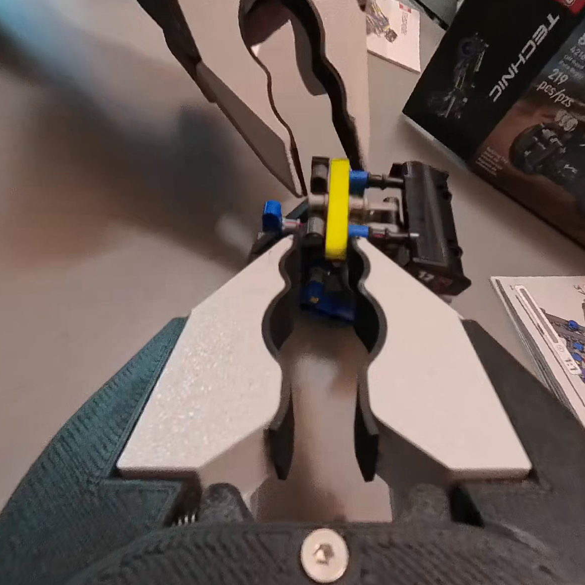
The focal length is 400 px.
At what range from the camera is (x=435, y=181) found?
0.554 feet

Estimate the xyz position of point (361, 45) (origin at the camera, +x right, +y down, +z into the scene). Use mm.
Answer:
(30, -104, 161)

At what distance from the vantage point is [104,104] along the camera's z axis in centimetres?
23.5

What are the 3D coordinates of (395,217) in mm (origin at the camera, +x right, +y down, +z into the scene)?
(44, -32, 163)

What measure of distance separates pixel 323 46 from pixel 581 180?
22.3 cm

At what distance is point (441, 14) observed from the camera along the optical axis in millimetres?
463

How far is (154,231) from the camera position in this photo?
0.664 feet

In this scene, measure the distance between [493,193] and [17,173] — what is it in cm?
30.9

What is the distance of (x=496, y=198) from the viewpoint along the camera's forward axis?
0.30 metres

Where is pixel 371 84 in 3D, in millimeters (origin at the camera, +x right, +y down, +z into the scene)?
(71, -181, 333)

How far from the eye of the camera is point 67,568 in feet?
0.18

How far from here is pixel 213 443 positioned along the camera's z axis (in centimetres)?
6.9

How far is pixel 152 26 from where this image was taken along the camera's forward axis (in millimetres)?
285

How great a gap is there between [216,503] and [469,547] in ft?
0.11

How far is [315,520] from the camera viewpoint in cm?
15.8
